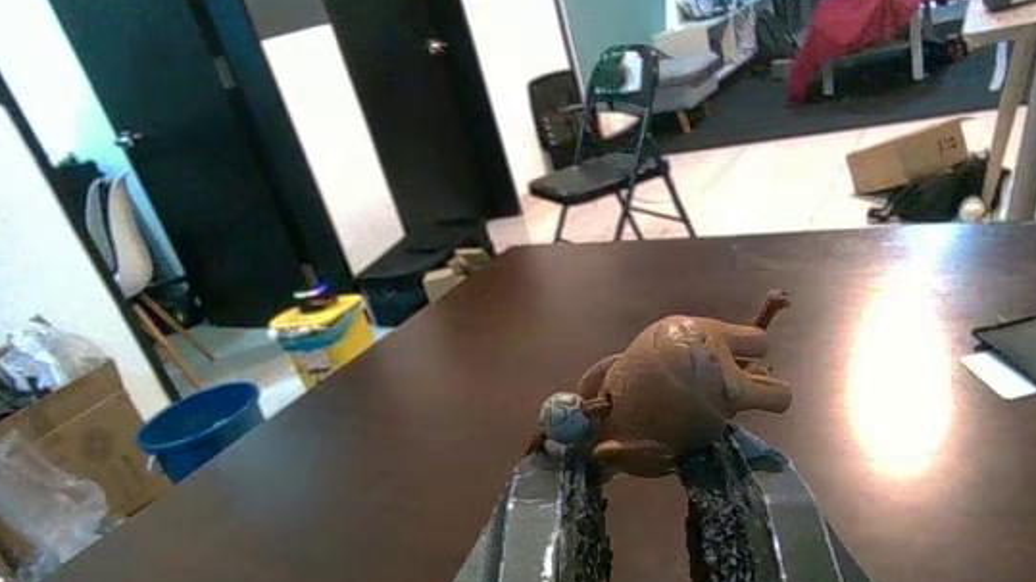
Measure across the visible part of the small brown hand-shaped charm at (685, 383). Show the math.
Real span ≈ 2.9 cm
Opposite edges: (572, 445), (768, 340)
Apparent span = √((768 − 572)² + (445 − 340)²) = 222 px
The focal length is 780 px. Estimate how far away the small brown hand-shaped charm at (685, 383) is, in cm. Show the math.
Depth = focal length × real span ÷ apparent span = 780 × 2.9 ÷ 222 = 10.2 cm
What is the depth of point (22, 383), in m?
1.64
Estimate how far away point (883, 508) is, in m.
0.37
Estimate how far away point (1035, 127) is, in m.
1.33
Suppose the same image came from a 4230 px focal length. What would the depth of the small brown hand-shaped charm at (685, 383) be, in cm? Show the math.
Depth = focal length × real span ÷ apparent span = 4230 × 2.9 ÷ 222 = 55.3 cm
